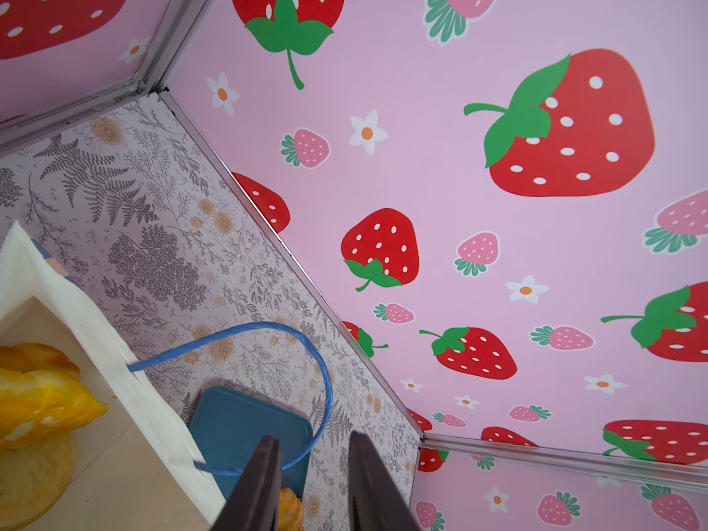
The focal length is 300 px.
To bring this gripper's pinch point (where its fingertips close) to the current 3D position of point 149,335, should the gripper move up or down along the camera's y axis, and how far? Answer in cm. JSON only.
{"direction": "down", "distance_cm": 4.2}

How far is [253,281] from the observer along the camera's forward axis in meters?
0.564

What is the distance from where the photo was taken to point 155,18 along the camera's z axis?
1.360 ft

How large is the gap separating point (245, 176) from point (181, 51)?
212 millimetres

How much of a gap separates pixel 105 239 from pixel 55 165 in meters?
0.106

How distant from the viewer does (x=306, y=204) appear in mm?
589

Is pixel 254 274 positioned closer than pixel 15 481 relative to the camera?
No

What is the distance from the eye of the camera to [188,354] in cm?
43.5

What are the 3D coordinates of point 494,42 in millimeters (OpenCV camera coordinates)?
(158, -239, 370)

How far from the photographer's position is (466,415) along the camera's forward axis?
33.02 inches

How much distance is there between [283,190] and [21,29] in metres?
0.380

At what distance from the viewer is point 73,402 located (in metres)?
0.246

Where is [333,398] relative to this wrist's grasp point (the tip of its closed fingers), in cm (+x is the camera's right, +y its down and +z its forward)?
(-3.7, 22.9, 57.0)

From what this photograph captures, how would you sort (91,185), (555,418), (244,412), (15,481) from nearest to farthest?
(15,481) < (91,185) < (244,412) < (555,418)

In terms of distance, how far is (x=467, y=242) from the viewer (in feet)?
1.752

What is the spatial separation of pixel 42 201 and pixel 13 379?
24.4 centimetres

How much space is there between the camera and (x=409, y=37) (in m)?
0.389

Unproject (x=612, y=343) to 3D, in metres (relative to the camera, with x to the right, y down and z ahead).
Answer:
(0.440, 0.126, 0.566)

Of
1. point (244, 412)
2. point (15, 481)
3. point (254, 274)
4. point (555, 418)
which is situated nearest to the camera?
point (15, 481)

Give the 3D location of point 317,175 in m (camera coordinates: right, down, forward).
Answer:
(-0.069, -0.153, 0.545)

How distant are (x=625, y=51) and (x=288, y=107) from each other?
0.410 meters

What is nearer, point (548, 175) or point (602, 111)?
point (602, 111)

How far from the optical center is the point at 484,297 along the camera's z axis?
1.944 ft

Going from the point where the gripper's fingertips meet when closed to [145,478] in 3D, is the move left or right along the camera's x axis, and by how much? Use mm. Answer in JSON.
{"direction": "left", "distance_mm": 264}

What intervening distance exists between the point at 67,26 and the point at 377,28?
362mm

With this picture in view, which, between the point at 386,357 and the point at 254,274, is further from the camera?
the point at 386,357

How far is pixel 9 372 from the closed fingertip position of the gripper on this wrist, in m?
0.293
